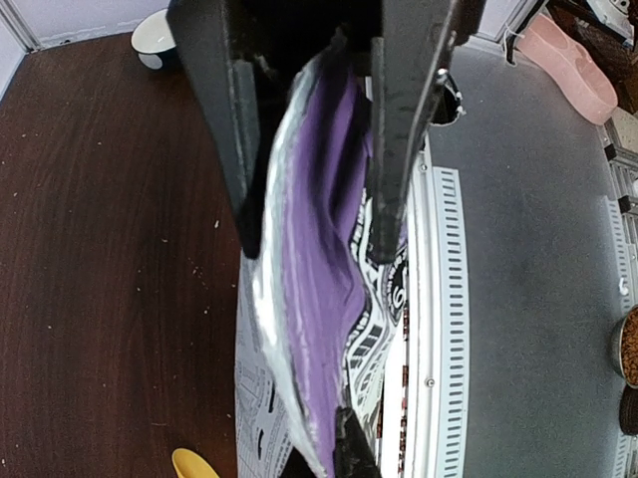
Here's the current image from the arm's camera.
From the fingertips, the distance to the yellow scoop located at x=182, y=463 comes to 0.29 m.
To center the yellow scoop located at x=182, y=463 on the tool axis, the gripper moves 0.15 m to the left and 0.23 m down.
